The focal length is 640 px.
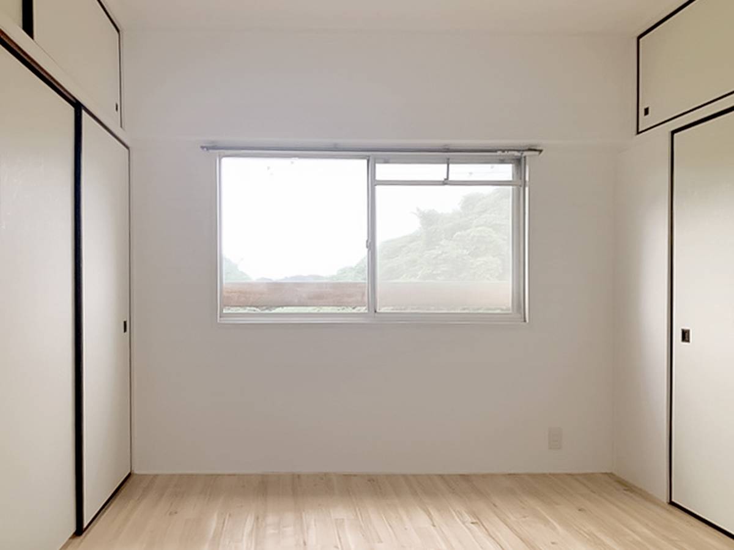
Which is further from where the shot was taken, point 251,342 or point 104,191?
point 251,342

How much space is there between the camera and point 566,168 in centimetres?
421

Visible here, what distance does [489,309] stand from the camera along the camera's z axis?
14.0ft

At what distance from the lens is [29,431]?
97.6 inches

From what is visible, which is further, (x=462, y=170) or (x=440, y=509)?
(x=462, y=170)

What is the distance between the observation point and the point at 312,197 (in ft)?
13.9

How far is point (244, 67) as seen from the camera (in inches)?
155

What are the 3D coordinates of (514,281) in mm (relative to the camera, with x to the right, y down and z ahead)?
(988, 45, 4273)

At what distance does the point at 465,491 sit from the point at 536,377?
0.90 metres

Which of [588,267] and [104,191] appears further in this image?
[588,267]

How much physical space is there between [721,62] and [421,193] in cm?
185

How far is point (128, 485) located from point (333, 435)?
1.27 metres

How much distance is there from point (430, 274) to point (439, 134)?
91cm

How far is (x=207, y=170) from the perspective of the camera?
4.11 meters

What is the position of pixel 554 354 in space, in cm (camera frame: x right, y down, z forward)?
(123, 52, 419)

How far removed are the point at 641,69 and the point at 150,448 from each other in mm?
3910

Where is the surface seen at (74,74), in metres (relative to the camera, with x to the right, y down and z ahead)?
(-1.37, -0.94, 2.98)

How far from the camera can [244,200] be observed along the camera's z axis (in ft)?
13.8

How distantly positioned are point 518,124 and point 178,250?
2.30 m

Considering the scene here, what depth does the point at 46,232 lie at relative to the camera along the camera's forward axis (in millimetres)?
2660

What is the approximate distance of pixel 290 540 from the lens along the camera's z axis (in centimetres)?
307
